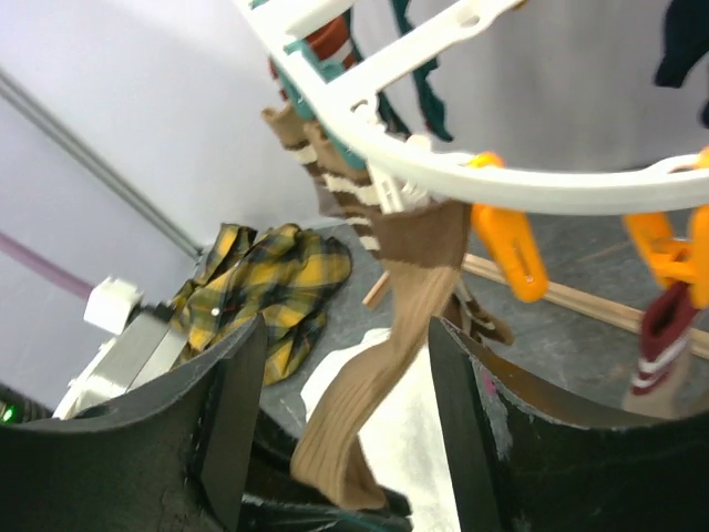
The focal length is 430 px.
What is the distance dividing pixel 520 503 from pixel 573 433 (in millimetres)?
26

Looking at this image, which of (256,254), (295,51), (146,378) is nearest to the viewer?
(146,378)

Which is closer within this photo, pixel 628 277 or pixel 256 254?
pixel 628 277

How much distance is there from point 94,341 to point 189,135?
1.511 feet

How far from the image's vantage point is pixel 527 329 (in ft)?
1.941

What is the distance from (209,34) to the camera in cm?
64.5

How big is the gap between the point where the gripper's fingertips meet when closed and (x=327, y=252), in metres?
0.654

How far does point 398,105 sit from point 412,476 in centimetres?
53.4

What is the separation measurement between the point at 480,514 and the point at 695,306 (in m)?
0.131

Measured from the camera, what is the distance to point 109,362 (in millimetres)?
161

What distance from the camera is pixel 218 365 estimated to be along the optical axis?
10.1cm

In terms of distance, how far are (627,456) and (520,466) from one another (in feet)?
0.090

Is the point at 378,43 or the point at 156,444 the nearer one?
the point at 156,444

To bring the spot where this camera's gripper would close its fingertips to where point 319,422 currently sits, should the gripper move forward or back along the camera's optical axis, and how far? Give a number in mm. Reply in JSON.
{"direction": "forward", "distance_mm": 60}

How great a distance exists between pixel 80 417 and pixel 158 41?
0.751m

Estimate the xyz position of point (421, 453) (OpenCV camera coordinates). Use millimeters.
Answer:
(83, 226, 522)

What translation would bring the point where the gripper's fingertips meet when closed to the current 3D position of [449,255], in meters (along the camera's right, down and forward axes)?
(0.042, -0.026, 0.033)

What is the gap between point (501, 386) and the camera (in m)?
0.087

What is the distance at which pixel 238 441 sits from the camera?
113 mm

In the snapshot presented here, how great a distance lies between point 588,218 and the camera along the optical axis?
0.649 meters

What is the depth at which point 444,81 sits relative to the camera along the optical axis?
0.634m

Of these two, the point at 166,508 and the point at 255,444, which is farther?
the point at 255,444

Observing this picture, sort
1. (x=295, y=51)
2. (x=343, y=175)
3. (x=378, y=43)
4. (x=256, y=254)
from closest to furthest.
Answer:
(x=295, y=51) → (x=343, y=175) → (x=378, y=43) → (x=256, y=254)

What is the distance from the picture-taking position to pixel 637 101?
1.979 feet

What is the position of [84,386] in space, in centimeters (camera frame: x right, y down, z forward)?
(-9.9, 4.4, 15.8)

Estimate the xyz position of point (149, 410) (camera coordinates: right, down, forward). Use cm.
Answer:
(-3.5, 2.5, 7.4)

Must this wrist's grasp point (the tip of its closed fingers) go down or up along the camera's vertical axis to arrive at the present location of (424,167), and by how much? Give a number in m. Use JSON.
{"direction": "up", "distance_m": 0.055}
